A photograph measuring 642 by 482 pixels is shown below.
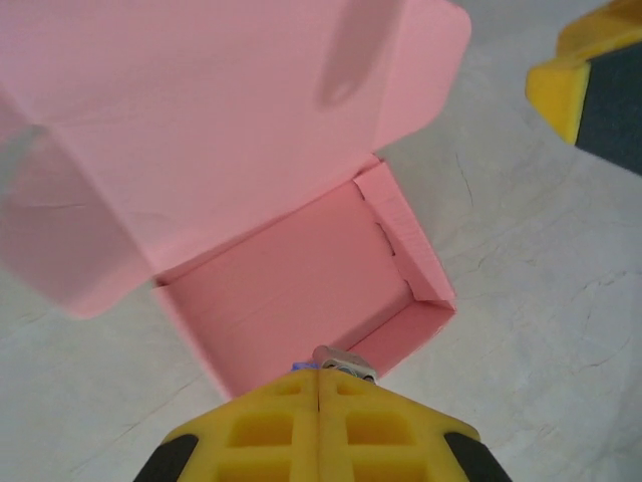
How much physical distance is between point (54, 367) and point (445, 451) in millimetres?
228

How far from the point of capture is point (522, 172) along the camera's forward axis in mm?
328

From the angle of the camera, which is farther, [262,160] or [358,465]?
[262,160]

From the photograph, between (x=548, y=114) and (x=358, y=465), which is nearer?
(x=358, y=465)

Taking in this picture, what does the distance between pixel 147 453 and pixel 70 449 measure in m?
0.040

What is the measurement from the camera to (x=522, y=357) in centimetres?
31.5

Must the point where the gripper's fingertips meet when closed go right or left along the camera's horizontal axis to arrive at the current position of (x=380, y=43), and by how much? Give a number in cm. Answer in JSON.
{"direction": "right", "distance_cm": 2.8}

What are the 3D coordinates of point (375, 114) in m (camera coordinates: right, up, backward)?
(0.032, 0.067, -0.208)

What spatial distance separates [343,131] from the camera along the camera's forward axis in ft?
0.661

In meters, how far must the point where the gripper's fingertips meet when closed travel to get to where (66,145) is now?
0.100

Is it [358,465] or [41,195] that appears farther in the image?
[41,195]

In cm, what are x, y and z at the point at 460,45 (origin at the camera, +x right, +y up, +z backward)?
(7.0, 9.4, -18.7)

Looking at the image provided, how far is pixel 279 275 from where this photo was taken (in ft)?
0.839

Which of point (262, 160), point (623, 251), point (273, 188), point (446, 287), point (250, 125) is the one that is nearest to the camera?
point (250, 125)

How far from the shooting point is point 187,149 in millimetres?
145

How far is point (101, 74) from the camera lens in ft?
0.358

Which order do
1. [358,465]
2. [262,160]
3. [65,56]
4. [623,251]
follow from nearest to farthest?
[358,465] < [65,56] < [262,160] < [623,251]

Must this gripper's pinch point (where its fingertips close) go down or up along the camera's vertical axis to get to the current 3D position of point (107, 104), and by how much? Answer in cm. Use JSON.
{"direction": "up", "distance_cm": 7.6}

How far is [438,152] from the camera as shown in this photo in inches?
11.93

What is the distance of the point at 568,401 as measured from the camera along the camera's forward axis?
12.87 inches

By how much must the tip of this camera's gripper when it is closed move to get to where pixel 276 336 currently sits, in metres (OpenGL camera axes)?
(-0.026, -0.025, -0.160)

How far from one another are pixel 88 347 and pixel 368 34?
0.216 metres

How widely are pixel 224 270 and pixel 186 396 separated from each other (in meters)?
0.078

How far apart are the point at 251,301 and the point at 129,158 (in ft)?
0.444

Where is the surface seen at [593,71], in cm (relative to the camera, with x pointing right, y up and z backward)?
(10.5, 6.5, -14.8)

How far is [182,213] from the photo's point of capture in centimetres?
16.9

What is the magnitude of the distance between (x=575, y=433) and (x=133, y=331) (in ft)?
1.166
